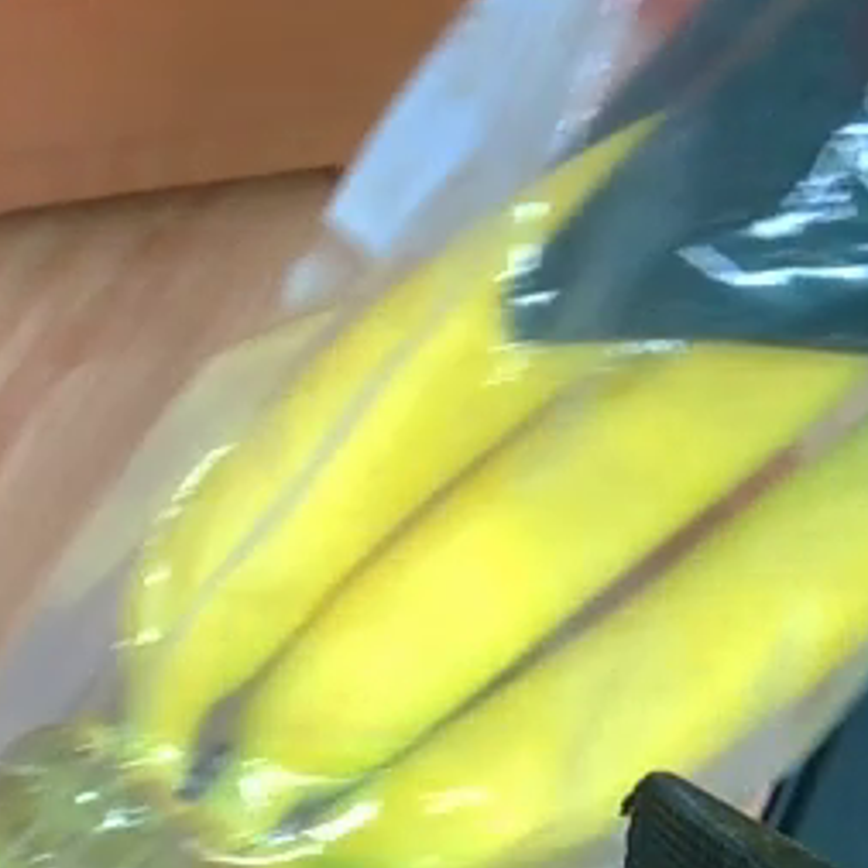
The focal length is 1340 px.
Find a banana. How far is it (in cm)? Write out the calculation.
Location: (818, 571)
Endpoints: (624, 603), (729, 747)
Size in the image = sqrt((729 - 624)^2 + (747 - 603)^2) = 178 px
Actual size: about 3.2 cm
Distance from the camera = focal length * actual size / size in the image = 1340 * 3.2 / 178 = 24.1 cm
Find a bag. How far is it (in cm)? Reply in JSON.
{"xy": [725, 279], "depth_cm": 21.3}
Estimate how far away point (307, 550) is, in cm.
23.6
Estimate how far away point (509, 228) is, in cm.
23.1
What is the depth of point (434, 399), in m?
0.237
